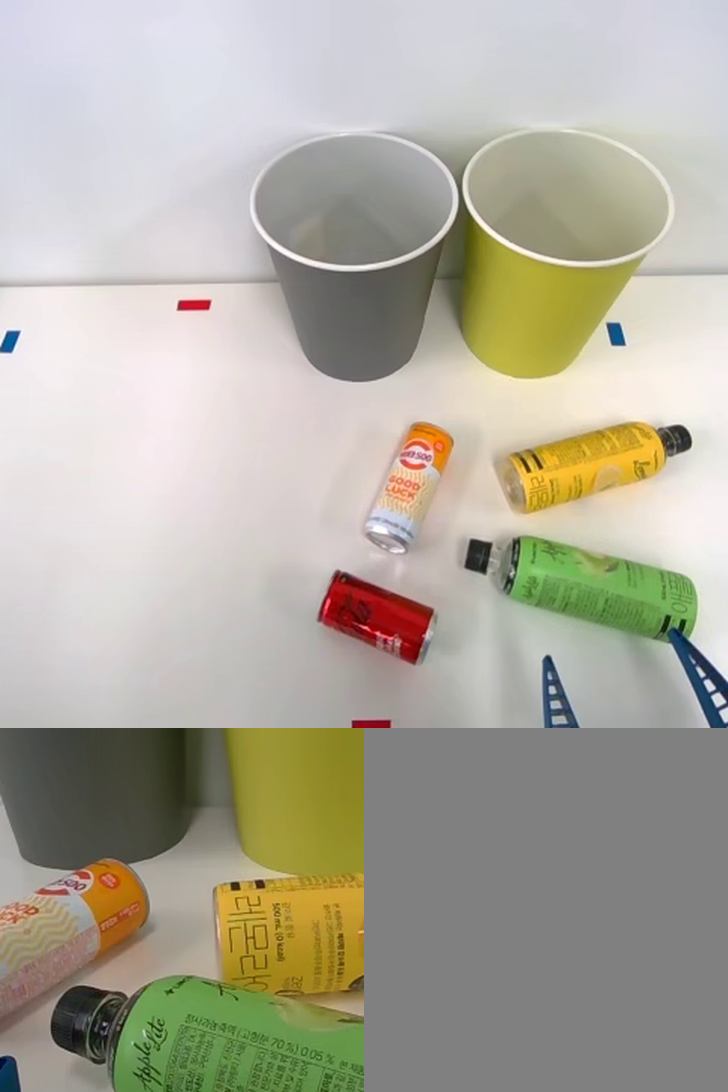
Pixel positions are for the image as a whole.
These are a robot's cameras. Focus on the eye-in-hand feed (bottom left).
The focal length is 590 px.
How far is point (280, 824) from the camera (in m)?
0.457
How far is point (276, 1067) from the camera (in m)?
0.200
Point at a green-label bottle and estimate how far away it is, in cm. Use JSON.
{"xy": [312, 1091], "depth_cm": 19.3}
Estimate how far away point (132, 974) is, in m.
0.357
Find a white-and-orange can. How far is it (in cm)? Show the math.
Location: (29, 941)
Edge pixels: (13, 904), (56, 986)
Size in the image = √((56 - 13)² + (986 - 904)²) = 93 px
True size ≈ 5.3 cm
Depth = focal length · true size / size in the image = 590 · 5.3 / 93 = 33.6 cm
